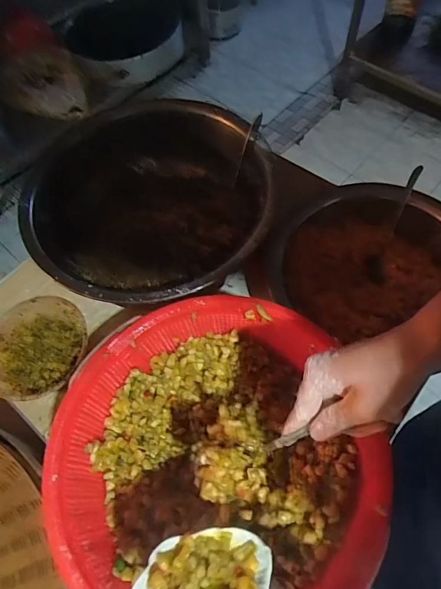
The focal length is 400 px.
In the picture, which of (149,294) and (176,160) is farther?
(176,160)

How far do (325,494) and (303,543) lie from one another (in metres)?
0.047

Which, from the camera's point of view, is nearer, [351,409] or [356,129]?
[351,409]

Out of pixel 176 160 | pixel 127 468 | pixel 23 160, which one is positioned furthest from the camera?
pixel 23 160

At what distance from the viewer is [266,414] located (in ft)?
1.484

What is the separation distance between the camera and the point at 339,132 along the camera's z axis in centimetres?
175.7

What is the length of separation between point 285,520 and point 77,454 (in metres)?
0.221

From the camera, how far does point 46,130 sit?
154.8 centimetres

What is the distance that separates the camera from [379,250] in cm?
57.2

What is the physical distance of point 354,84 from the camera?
178.5cm

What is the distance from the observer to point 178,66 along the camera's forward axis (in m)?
1.821

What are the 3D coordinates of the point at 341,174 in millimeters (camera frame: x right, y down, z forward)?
(515, -510, 1700)

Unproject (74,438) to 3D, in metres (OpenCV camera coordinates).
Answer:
(-0.154, 0.152, 0.421)

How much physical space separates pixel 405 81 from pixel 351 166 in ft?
1.275

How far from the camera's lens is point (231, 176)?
65.3 cm

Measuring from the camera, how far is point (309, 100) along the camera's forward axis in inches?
74.32

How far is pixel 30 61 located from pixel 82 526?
173.4cm

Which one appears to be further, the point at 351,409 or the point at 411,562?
the point at 411,562

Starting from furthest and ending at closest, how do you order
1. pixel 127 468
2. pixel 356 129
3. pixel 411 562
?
pixel 356 129 → pixel 411 562 → pixel 127 468

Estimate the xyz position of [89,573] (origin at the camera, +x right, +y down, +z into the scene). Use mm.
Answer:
(-115, 246, 352)

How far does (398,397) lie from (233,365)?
232 mm

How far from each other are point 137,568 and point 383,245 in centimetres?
49.4

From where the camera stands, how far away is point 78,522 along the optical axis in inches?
15.13
